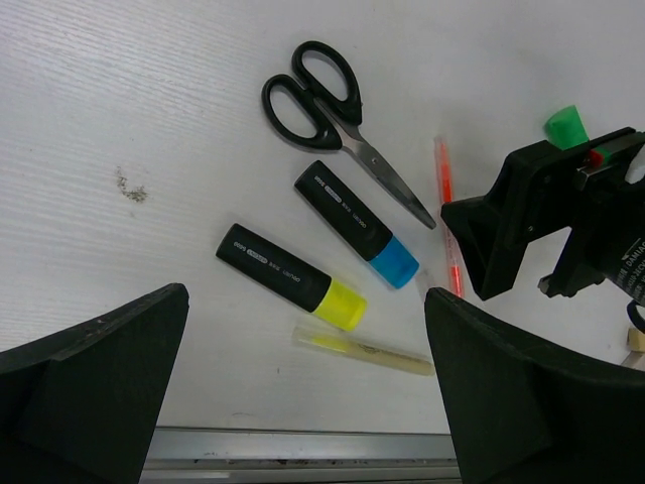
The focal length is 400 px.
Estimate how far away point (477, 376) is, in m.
0.101
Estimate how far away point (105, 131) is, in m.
0.217
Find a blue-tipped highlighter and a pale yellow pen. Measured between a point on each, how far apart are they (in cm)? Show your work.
Blue-tipped highlighter: pixel (355, 222), depth ≈ 26.1 cm
Pale yellow pen: pixel (341, 345), depth ≈ 27.5 cm
Offset in the image plane ≈ 8.5 cm
Depth offset = 27.5 - 26.1 = 1.4 cm
Total distance = √(offset in the image plane² + depth offset²) = √(8.5² + 1.4²) = 8.6 cm
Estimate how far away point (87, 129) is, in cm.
21.4
